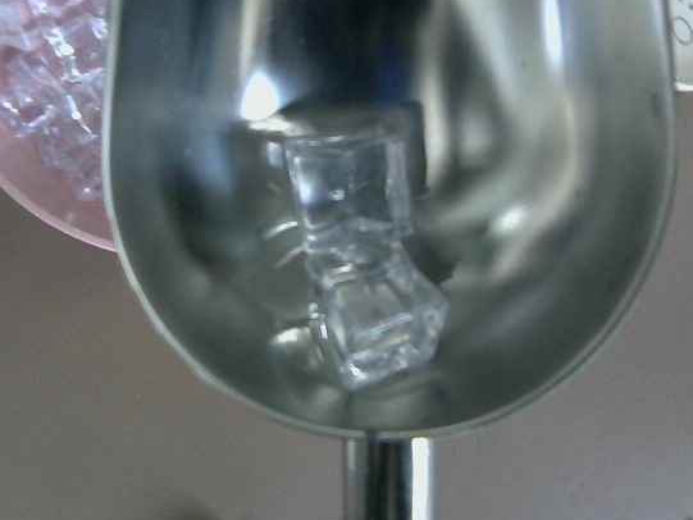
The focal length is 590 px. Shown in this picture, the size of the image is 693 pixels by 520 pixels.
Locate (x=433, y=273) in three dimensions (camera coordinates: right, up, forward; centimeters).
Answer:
(2.6, -0.4, 17.6)

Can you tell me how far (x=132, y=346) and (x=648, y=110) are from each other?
269 millimetres

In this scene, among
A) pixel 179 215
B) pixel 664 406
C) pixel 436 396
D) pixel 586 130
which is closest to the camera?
pixel 436 396

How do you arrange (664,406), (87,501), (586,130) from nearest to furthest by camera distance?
(586,130) < (87,501) < (664,406)

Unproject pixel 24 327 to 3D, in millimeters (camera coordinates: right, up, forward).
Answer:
(-173, -36, 315)

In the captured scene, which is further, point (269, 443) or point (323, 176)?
point (269, 443)

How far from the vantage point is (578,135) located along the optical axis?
0.627 ft

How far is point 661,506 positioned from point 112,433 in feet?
1.046

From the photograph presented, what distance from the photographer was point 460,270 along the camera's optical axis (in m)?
0.178

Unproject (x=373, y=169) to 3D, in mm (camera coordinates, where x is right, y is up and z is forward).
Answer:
(8, 27, 175)

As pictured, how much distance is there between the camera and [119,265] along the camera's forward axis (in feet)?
1.054

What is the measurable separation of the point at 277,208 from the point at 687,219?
0.292 meters

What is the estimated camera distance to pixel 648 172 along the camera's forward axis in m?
0.186

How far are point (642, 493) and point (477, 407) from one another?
0.289 meters

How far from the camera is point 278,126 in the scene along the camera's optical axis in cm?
17.6

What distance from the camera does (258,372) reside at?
0.456ft

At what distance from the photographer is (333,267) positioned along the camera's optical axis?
6.48 inches

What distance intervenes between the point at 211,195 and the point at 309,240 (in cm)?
3.2

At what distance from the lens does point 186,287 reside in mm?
160

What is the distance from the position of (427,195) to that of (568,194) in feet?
0.148

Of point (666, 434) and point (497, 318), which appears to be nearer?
point (497, 318)

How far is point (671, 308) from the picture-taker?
1.180 ft

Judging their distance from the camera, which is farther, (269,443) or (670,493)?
(670,493)
